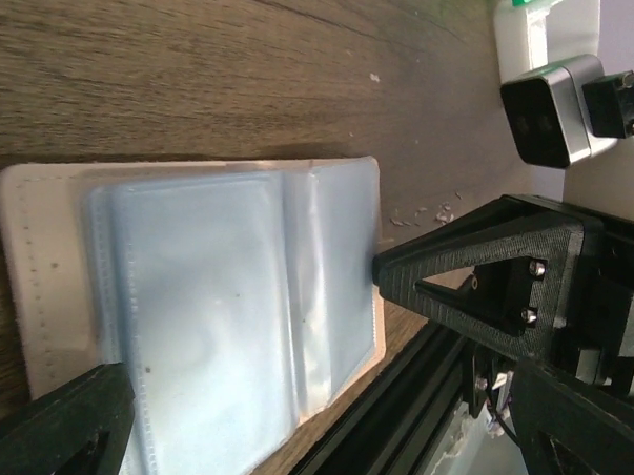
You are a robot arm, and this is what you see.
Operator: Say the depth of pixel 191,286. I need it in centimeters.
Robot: Estimated at 11.2 cm.
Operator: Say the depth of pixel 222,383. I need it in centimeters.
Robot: Estimated at 12.2 cm.
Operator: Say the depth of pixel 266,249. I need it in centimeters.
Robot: Estimated at 13.4 cm.
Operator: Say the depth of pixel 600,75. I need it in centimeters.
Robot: Estimated at 16.0 cm.
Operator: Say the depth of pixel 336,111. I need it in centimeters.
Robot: Estimated at 18.1 cm.
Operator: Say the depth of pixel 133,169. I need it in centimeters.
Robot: Estimated at 10.4 cm.
